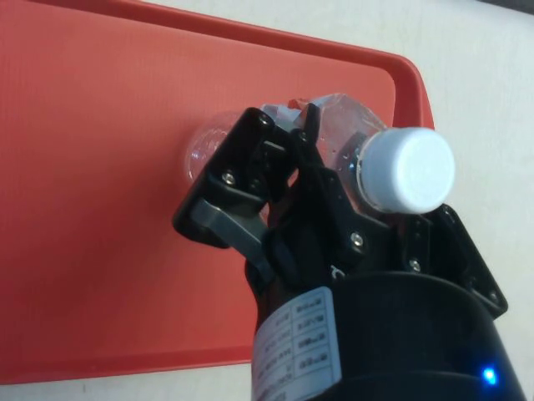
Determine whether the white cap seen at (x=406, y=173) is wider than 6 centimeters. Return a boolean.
False
